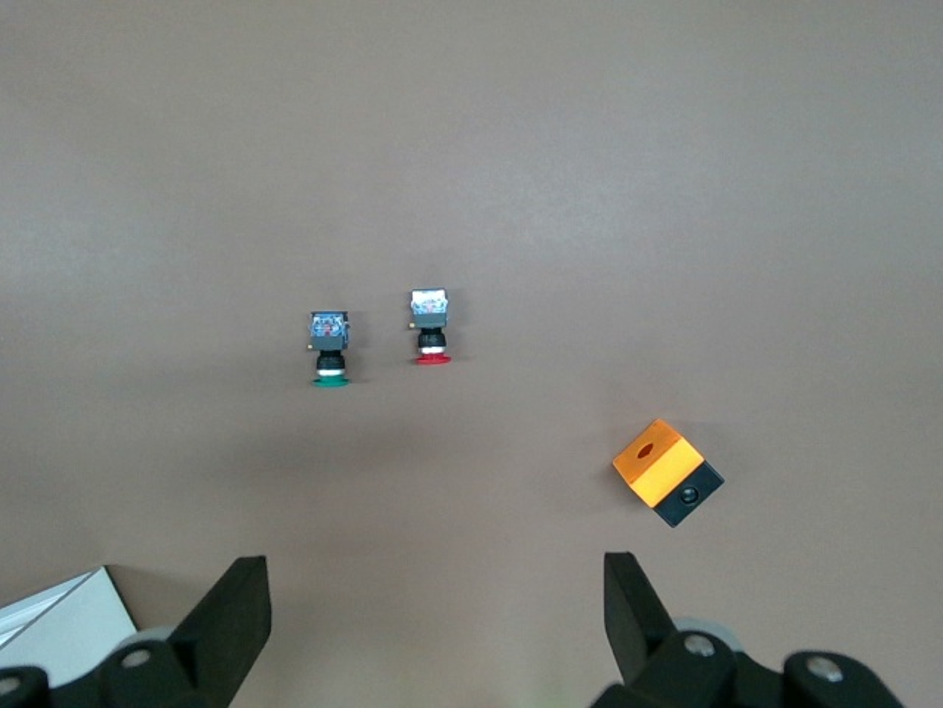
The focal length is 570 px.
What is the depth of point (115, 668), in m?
0.101
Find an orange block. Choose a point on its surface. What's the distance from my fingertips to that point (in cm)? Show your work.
Where the fingertips would meet: at (437, 564), depth ≈ 16.4 cm
Orange block: at (659, 457), depth ≈ 56.4 cm
Forward = object depth - fingertip depth = 56.4 - 16.4 = 40.0 cm
Right of the fingertips ≈ 19.4 cm
Down from the fingertips ≈ 4.1 cm
Total distance = √(forward² + right² + down²) = √(40.0² + 19.4² + 4.1²) = 44.6 cm
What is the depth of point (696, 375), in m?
0.623
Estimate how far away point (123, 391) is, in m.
0.618
